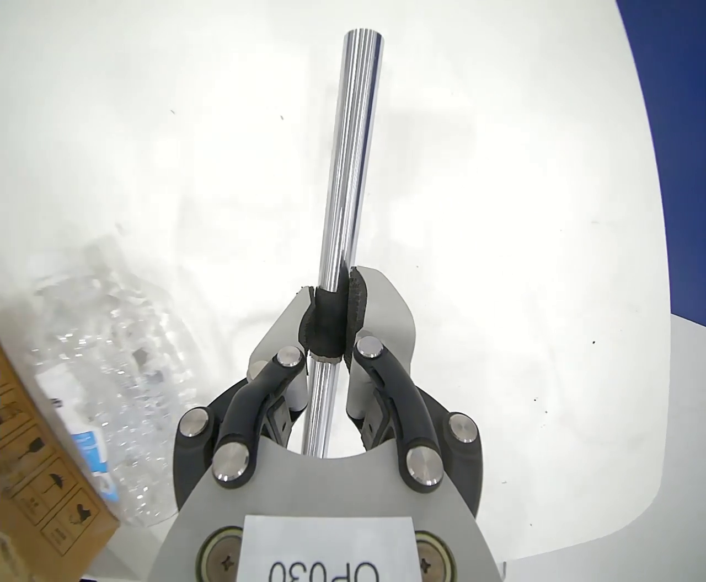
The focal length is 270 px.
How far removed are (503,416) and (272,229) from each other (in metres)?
0.192

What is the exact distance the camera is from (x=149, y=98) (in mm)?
145

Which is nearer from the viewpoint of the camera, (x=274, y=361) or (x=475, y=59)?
(x=274, y=361)

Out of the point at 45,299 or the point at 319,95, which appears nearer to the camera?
the point at 319,95

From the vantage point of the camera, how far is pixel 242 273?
0.164 metres

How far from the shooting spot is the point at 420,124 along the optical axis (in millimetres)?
132

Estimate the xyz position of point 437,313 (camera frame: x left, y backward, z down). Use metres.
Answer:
(-0.060, -0.156, 0.019)

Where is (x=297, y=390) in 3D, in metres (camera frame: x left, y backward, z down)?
(0.011, -0.077, 0.032)

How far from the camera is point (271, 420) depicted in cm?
7.2

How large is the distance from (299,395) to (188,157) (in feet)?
0.483

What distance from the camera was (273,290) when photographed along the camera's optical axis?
16.5cm

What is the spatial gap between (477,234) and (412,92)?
8.1 centimetres

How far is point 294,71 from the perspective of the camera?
0.134m

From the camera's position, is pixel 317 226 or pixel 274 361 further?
pixel 317 226

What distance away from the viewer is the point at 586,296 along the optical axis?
0.142m

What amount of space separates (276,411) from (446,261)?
0.390 ft

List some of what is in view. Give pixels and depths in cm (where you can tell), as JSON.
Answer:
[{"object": "shiny metal rod", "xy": [354, 166], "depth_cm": 9.9}, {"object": "bottle", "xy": [95, 381]}]

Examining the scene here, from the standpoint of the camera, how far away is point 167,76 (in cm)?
14.1
